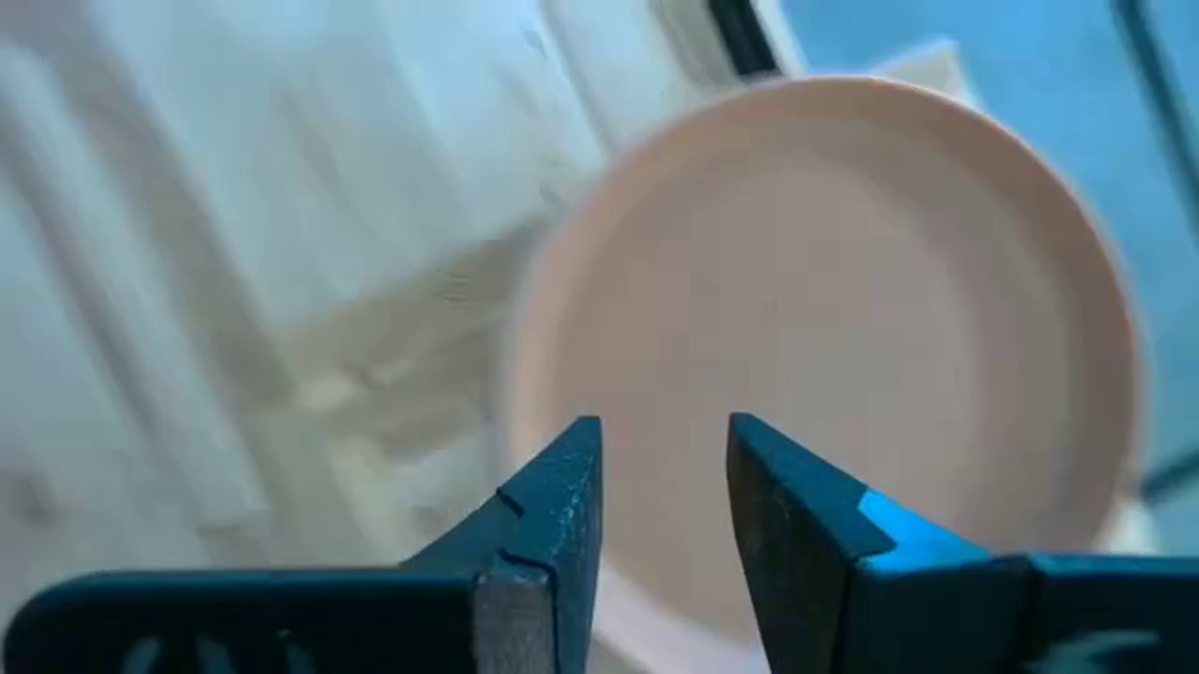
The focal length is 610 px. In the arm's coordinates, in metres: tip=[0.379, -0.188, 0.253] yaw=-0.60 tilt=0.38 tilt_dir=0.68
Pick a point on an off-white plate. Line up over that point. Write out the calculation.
Off-white plate: at (830, 270)
Where the gripper would land: (614, 400)
Gap right in the picture ≈ 0.067 m
Gap up in the picture ≈ 0.041 m
Picture right, in the arm's axes = (cos(yaw), sin(yaw)) = (cos(-0.60), sin(-0.60)) = (0.825, -0.565)
Picture up, in the arm's axes = (-sin(yaw), cos(yaw)) = (0.565, 0.825)
Move = gap right × picture right + gap up × picture up = 0.067 × (0.825, -0.565) + 0.041 × (0.565, 0.825) = (0.078, -0.004) m
Goal = tip + move = (0.379, -0.188) + (0.078, -0.004) = (0.457, -0.192) m
Distance to move = √(0.078² + (-0.004)²) = 0.078 m
Already lined up (within 0.02 m)? 0.078 ≥ 0.02, so no
